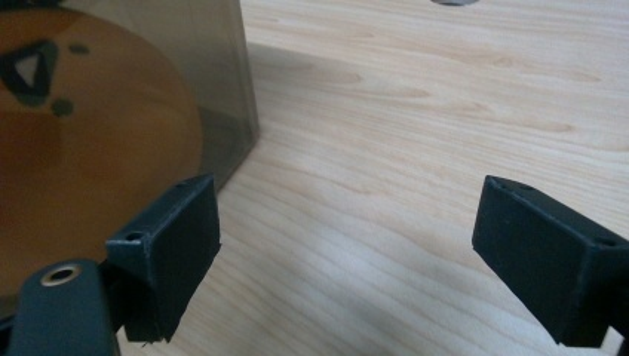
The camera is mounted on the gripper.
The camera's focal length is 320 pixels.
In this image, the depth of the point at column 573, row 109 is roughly 0.197 meters.
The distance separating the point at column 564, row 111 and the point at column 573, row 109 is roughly 0.007 meters.
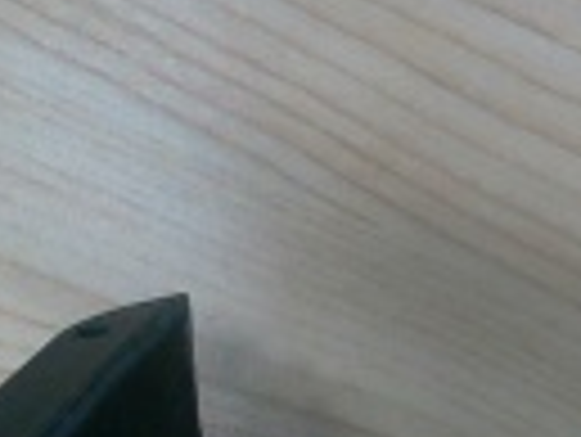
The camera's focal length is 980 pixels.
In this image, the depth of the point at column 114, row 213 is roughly 0.127 meters.
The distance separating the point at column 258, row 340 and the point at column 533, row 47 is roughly 0.055 meters.
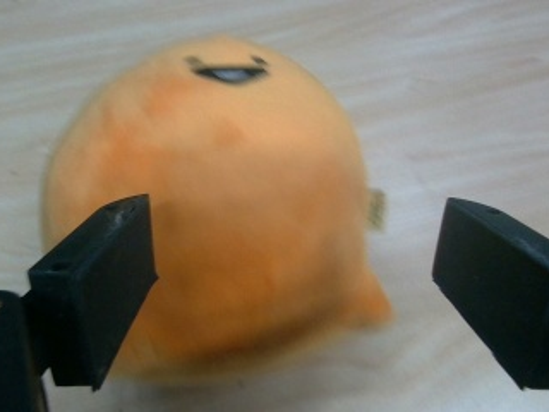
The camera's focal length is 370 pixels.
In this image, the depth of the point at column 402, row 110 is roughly 0.256 meters.
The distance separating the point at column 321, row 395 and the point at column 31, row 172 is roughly 0.206 meters.
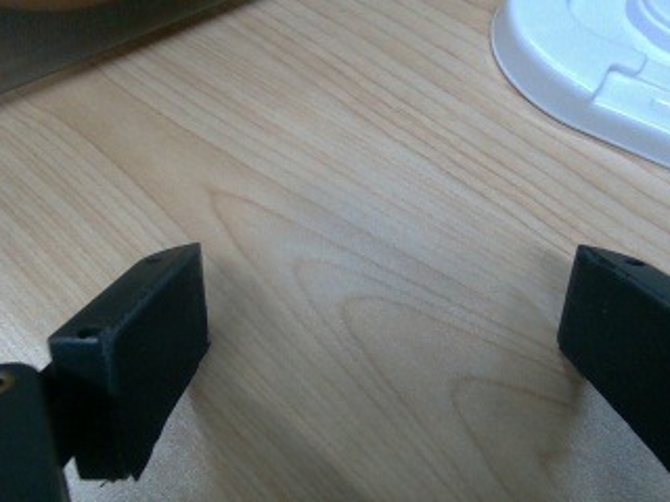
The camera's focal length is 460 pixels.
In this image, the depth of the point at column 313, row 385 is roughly 0.097 meters.
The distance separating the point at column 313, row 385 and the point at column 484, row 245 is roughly 0.054 meters.
